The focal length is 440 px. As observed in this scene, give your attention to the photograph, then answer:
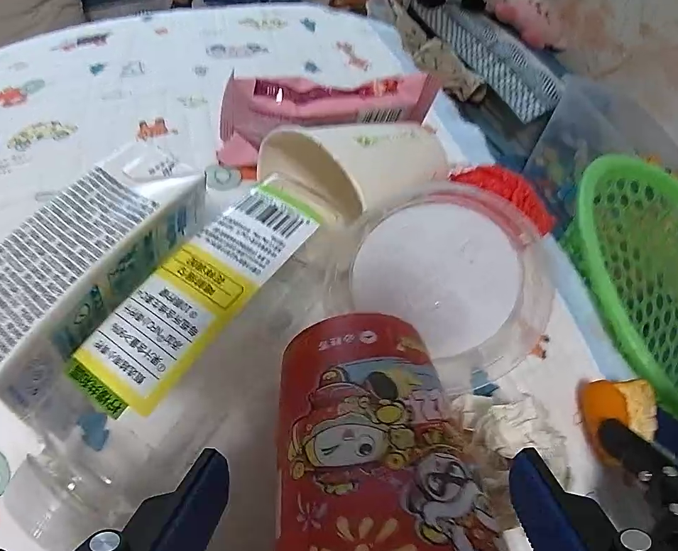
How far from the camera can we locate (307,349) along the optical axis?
14.4 centimetres

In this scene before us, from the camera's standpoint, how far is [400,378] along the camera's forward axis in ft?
0.42

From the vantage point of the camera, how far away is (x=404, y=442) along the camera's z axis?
0.365 ft

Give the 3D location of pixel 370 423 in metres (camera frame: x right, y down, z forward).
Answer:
(0.008, 0.041, 0.116)

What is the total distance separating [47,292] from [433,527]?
12.7cm

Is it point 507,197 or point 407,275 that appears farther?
point 507,197

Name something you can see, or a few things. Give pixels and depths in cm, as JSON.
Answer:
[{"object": "bottle label", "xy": [187, 312], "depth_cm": 13.1}]

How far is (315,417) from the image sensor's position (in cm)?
12.3

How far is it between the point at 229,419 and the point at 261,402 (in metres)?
0.01

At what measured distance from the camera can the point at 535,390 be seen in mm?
212

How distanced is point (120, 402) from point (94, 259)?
45 millimetres

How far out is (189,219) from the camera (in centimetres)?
15.5

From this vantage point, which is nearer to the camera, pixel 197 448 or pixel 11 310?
pixel 11 310

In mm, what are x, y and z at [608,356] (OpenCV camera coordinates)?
(172, 47, 239)

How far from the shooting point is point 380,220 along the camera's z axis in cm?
17.7

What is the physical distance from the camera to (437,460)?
0.358 feet

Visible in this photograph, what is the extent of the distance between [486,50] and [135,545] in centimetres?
116.2

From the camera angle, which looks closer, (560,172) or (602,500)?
(602,500)
